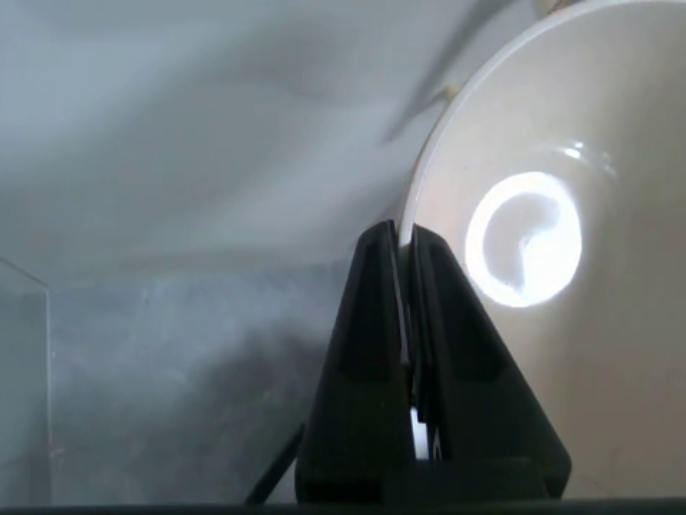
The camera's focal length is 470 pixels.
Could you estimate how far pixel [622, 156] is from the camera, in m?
Pixel [622, 156] has a depth from the camera of 0.163 meters.
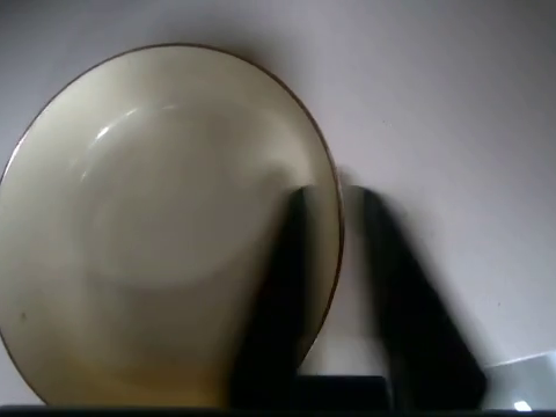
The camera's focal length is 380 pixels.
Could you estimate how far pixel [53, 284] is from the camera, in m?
Pixel [53, 284] has a depth from the camera of 0.161 meters.
